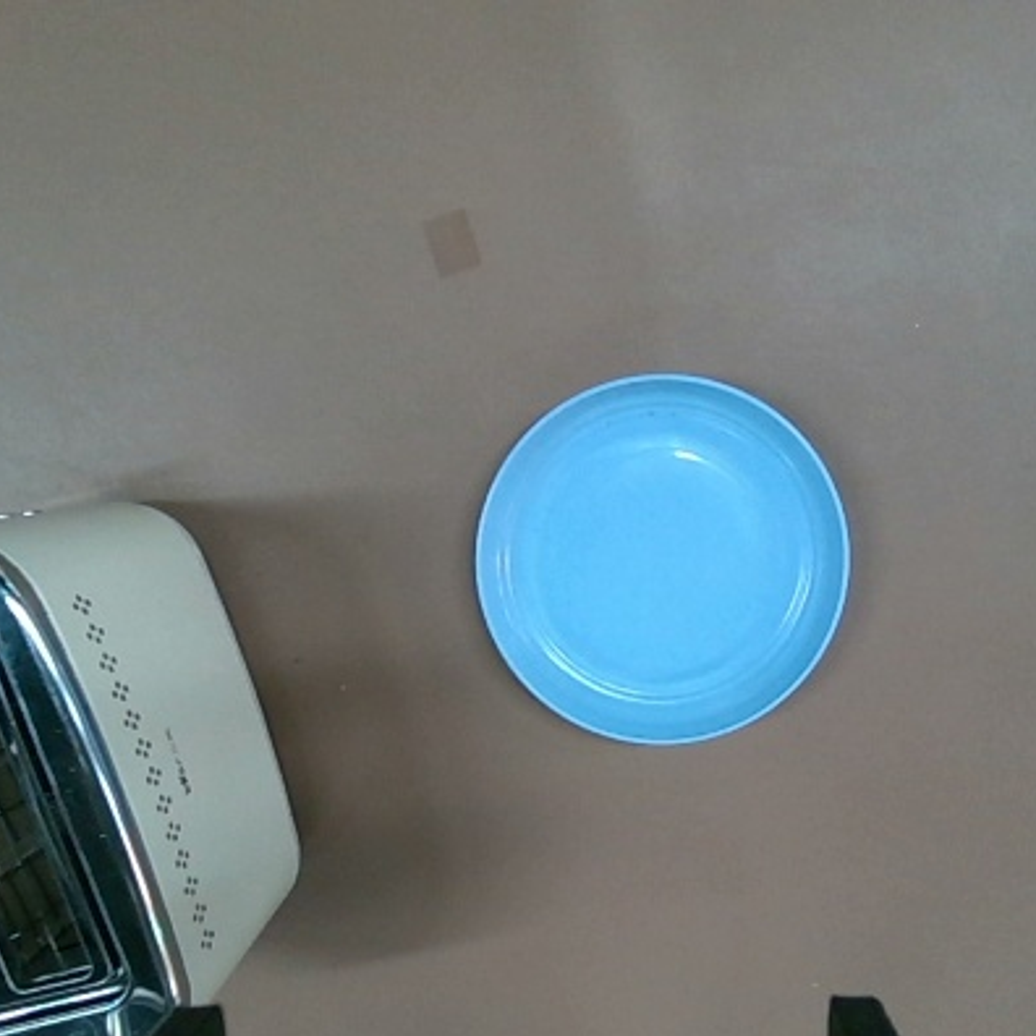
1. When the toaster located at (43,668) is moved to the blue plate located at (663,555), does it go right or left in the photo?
right
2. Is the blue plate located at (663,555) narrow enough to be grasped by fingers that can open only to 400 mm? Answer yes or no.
yes
